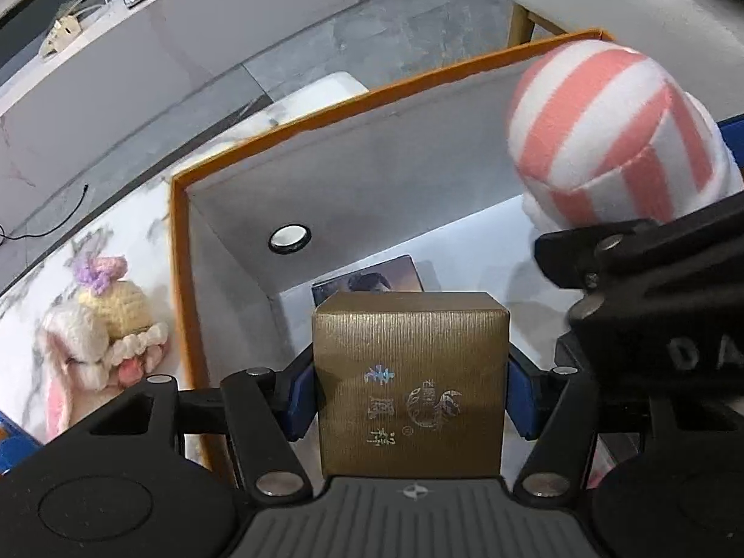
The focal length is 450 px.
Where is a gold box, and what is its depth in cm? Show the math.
Location: (410, 378)
Edge pixels: (318, 385), (507, 383)
Span in pixels = √((507 - 318)² + (385 - 383)²) = 189 px
Physical span ≈ 5.2 cm
Depth = focal length × physical span / span in pixels = 450 × 5.2 / 189 = 12.4 cm
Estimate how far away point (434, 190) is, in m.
0.243
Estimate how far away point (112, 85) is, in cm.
91.1
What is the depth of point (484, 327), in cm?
11.9
